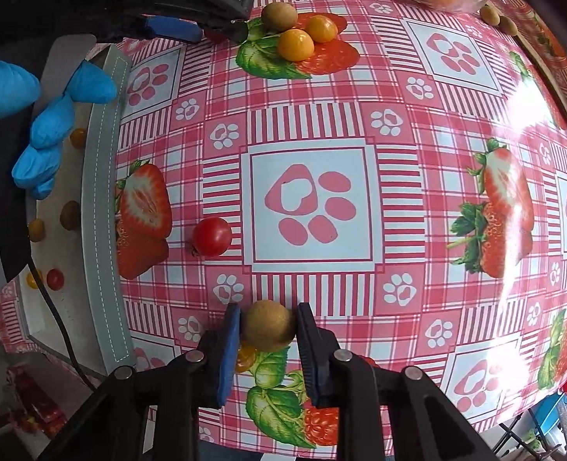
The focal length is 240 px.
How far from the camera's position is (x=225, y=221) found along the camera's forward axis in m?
0.13

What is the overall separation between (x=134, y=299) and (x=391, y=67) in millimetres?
243

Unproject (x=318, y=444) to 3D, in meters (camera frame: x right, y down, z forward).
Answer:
(0.027, 0.144, 0.113)

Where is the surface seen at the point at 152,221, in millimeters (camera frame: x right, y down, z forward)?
(-89, -8, 146)

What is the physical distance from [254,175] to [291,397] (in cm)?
13.8

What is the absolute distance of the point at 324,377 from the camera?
2.53 inches

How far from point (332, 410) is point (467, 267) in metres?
0.12

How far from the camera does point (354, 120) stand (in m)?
0.12

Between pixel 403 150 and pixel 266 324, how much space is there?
0.12 meters

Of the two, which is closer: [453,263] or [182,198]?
[453,263]

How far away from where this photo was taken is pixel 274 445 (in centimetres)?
11.7

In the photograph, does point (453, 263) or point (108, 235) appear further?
point (108, 235)

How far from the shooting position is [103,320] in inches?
4.79

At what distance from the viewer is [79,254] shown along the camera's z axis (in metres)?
0.16

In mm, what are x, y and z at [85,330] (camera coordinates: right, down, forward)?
(-190, 92, 156)

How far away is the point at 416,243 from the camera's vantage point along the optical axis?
4.56 inches

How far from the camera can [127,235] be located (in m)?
0.15

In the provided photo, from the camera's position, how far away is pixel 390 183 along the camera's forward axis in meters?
0.12

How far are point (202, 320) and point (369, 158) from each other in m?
0.14

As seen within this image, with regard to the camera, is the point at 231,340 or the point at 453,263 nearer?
the point at 231,340

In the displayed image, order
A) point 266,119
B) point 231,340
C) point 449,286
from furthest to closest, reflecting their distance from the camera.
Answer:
point 266,119 > point 449,286 > point 231,340

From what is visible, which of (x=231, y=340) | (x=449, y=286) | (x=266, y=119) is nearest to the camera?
(x=231, y=340)

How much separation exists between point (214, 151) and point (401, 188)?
0.11 metres
